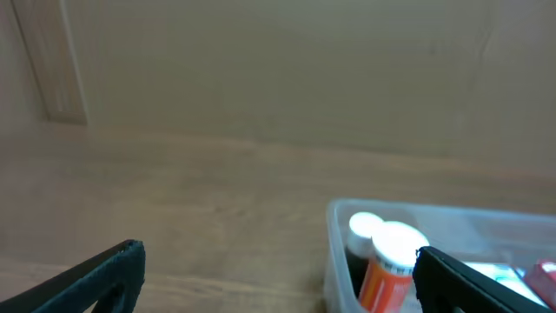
(1) left or right for the container at pixel (479, 235)
Answer in JSON.
Solution: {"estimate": "right"}
(2) Could you estimate how far the container at pixel (479, 235) is from the camera (metres)? Round it. Answer in JSON.
Solution: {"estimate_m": 0.29}
